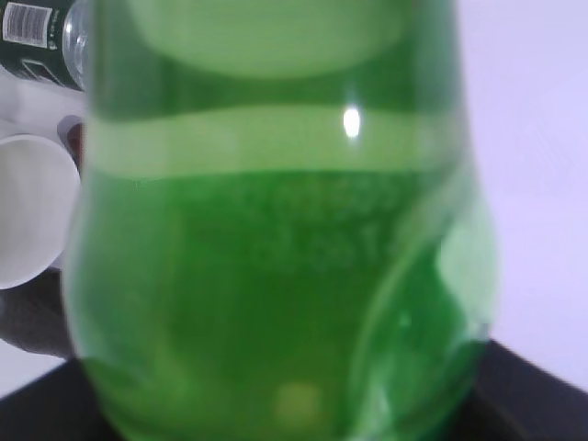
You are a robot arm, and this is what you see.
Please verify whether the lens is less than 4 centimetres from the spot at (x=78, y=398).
No
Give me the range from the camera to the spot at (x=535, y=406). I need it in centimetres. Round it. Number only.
6
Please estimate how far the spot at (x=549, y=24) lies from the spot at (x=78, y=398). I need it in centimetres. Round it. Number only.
36
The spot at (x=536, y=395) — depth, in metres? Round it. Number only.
0.06
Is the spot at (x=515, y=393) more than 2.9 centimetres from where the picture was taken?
Yes
